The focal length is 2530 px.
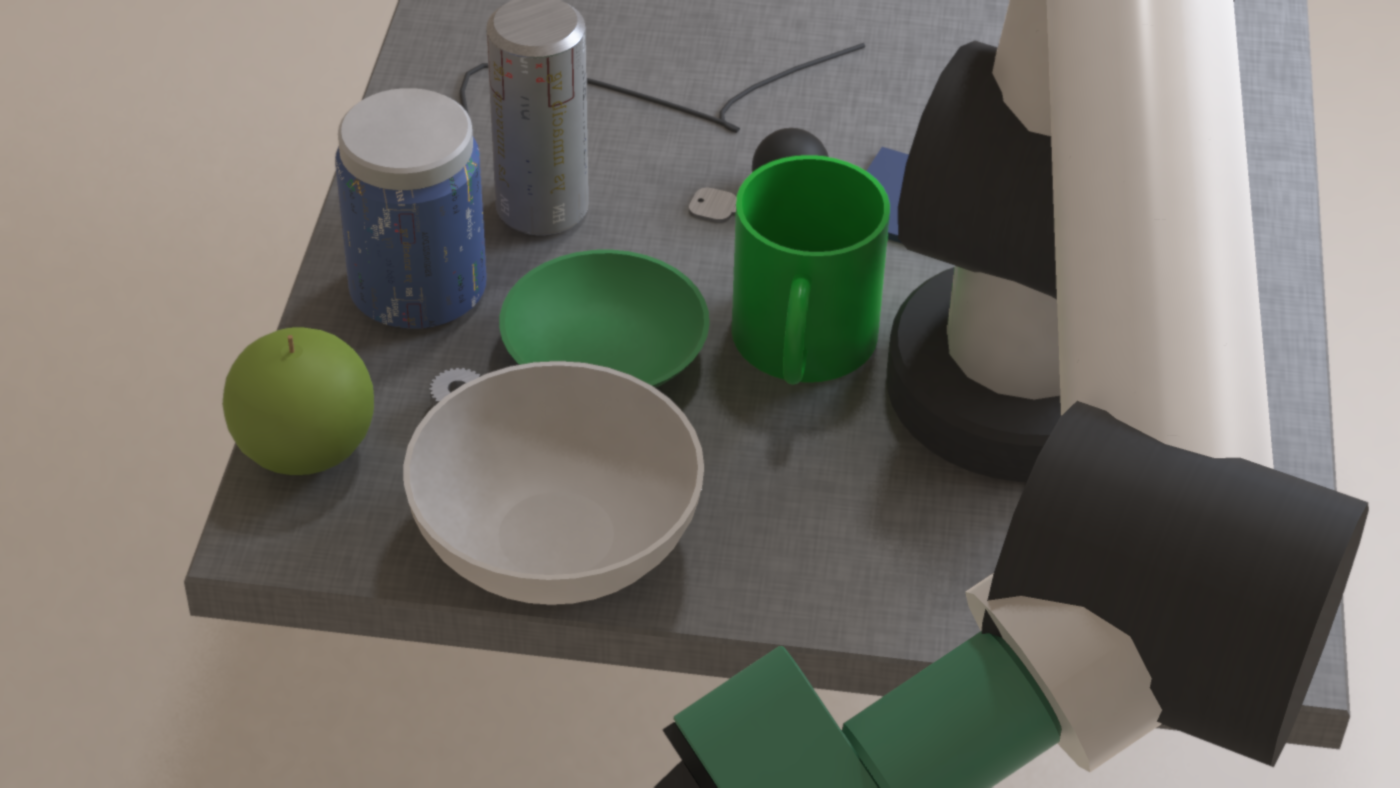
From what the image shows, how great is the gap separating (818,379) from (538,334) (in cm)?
15.3

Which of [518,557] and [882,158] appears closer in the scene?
[518,557]

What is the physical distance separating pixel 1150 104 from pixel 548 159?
427 mm

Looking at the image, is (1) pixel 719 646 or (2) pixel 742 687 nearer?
(2) pixel 742 687

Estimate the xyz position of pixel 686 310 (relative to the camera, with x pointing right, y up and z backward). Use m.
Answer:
(-0.007, 0.045, -1.371)

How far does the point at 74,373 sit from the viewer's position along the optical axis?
2.222 metres

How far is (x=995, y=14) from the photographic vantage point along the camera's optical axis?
1593 millimetres

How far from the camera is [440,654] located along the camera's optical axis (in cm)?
200.5

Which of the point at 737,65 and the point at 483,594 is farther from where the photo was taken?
the point at 737,65

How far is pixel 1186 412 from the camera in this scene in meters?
0.984

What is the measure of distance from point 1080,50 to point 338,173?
422mm

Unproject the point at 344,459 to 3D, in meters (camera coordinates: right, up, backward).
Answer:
(-0.181, -0.033, -1.290)

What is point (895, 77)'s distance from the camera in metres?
1.545

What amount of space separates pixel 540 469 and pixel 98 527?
0.902 m

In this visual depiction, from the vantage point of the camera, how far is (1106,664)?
0.946 m

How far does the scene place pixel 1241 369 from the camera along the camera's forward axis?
3.293 feet

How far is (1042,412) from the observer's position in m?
1.294
